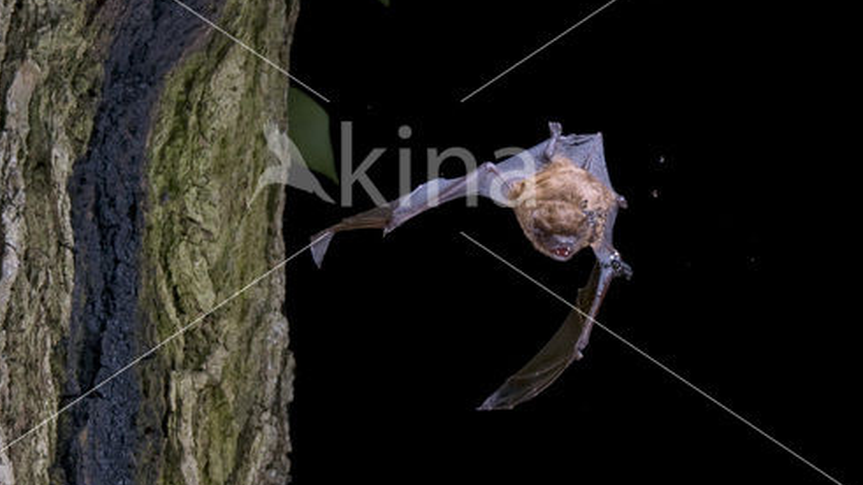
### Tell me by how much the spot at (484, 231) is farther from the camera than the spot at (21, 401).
0.127 m

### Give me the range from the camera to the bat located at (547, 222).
0.687 m

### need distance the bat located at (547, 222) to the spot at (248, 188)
0.110 m

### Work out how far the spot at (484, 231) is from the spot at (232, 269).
0.125 m

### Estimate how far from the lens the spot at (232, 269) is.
0.672 m

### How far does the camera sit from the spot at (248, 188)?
0.678 m

